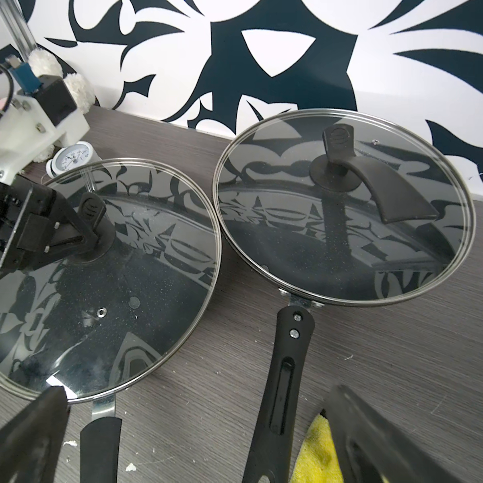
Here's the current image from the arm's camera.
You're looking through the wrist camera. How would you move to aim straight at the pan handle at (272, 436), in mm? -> Right: 45 millimetres; down: 118 millimetres
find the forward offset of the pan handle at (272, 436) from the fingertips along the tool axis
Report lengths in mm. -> Around 56 millimetres
